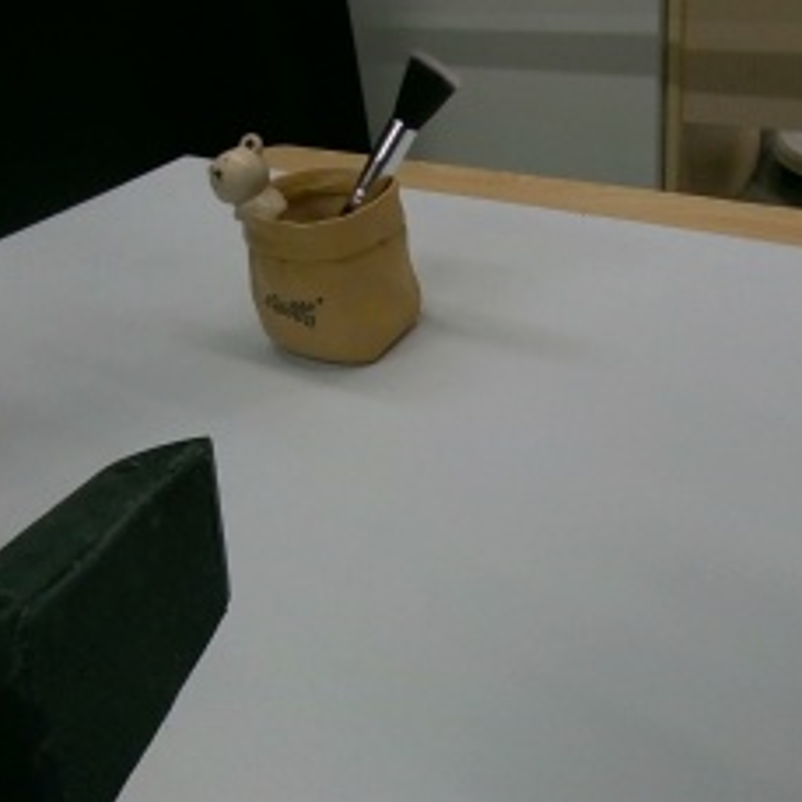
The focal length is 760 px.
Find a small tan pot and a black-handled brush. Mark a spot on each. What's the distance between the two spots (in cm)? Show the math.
Small tan pot: pixel (334, 288), depth ~ 35.2 cm
Black-handled brush: pixel (429, 85), depth ~ 34.1 cm
Difference in the image plane ~ 10.0 cm
Depth difference = 35.2 - 34.1 = 1.1 cm
Straight-line distance = sqrt(difference in the image plane**2 + depth difference**2) = sqrt(10.0**2 + 1.1**2) = 10.1 cm
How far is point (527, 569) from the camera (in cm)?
26.4
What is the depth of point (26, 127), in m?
1.08
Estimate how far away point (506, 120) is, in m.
1.58
